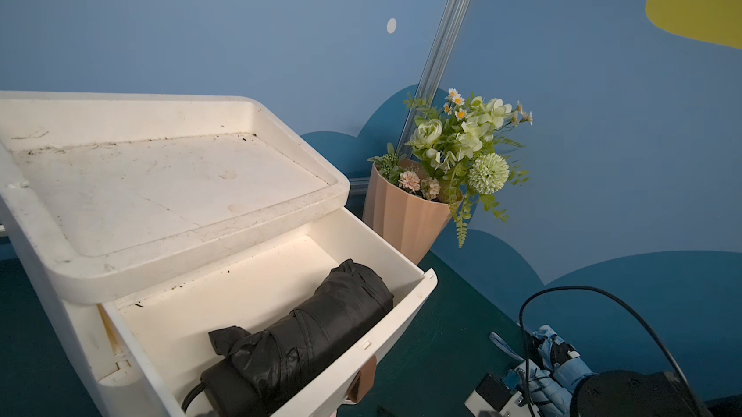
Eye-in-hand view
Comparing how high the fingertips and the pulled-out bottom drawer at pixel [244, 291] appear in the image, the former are lower.
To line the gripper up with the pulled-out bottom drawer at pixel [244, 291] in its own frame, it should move 10.4 cm to the left and 8.1 cm down.
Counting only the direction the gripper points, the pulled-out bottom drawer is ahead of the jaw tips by 17.9 cm.
